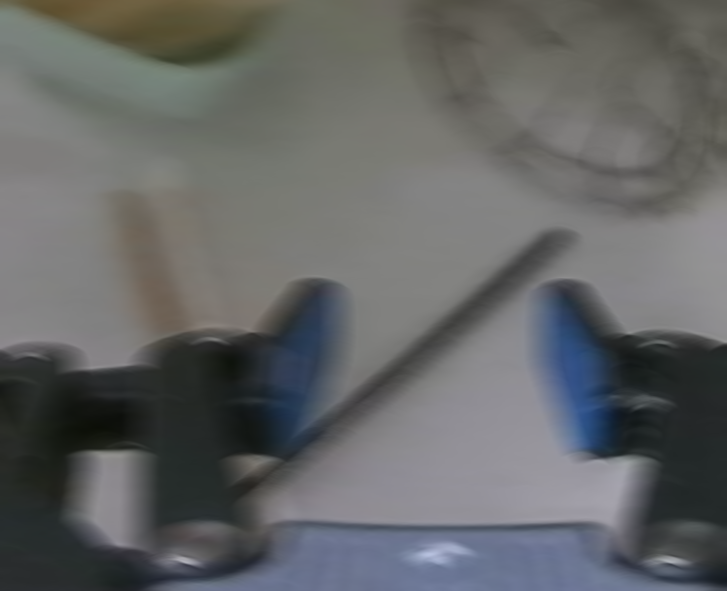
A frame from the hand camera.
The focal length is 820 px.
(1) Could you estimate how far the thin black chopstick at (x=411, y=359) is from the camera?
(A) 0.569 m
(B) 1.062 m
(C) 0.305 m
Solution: (C)
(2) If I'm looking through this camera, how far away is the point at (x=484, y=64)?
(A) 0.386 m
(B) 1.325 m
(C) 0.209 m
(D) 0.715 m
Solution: (A)
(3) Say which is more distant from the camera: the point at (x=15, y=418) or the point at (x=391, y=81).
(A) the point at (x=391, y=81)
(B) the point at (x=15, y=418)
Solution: (A)
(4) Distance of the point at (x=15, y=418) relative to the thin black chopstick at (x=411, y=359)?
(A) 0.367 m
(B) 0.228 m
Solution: (B)
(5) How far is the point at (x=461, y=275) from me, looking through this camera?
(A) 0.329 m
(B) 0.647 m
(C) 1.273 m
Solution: (A)
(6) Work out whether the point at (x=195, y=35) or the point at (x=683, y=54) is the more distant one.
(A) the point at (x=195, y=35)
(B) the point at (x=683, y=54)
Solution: (B)
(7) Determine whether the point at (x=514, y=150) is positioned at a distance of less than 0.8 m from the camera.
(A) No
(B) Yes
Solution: (B)
